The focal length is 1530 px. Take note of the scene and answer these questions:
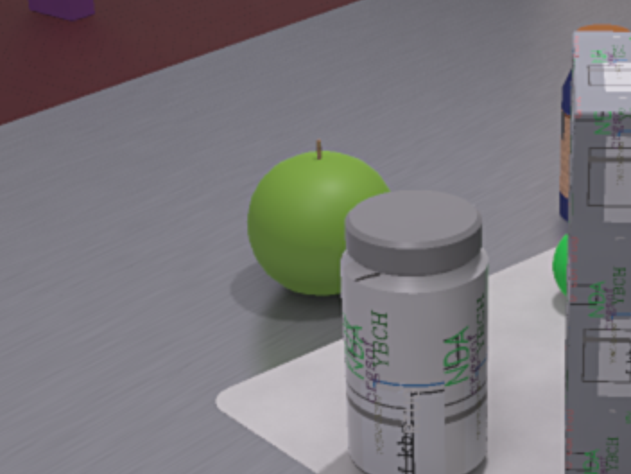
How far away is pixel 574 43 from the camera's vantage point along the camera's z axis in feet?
2.09

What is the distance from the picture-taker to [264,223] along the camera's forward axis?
786 mm

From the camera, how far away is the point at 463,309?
61.2cm

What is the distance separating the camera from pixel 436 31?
1.23 meters

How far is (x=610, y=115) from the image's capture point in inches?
22.17
